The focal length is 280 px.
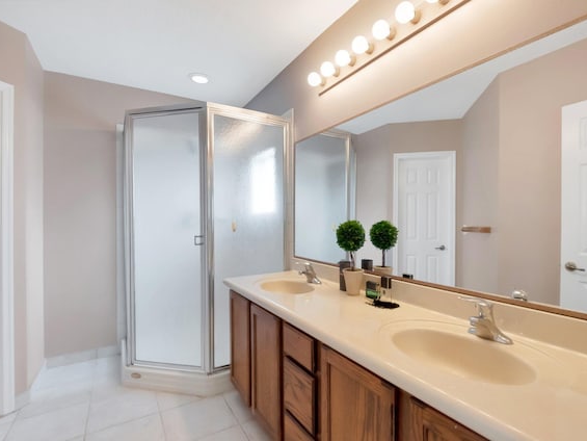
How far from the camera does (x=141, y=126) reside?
7.31ft

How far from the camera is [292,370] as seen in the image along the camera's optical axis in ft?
4.15

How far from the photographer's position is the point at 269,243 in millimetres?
2330

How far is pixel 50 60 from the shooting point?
2351mm

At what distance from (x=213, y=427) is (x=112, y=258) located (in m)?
1.80

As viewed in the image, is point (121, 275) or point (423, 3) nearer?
point (423, 3)

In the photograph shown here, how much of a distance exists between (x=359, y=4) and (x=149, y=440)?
2.74 m

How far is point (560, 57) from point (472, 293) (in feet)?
2.80

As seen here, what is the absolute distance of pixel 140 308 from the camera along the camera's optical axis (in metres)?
2.25

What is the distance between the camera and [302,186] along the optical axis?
2249 millimetres

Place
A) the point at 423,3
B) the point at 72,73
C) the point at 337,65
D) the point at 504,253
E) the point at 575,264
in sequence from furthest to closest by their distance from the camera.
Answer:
the point at 72,73 → the point at 337,65 → the point at 423,3 → the point at 504,253 → the point at 575,264

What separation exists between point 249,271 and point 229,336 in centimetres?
51

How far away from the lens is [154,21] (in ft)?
6.07

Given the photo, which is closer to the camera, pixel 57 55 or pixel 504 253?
pixel 504 253

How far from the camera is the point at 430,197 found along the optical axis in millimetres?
1318

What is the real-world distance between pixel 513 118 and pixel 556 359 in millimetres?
806

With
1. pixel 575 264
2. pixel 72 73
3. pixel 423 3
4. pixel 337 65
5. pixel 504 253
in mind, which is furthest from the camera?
pixel 72 73

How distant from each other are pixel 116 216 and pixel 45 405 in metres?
1.47

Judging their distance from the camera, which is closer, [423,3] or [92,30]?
[423,3]

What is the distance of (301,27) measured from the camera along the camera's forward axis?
1848 millimetres

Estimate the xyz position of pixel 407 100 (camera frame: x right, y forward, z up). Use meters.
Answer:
(0.56, 1.35, 0.58)

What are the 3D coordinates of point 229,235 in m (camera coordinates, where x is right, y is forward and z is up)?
(-0.49, 2.20, -0.12)

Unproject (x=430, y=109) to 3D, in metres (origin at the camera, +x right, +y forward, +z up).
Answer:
(0.63, 1.27, 0.51)
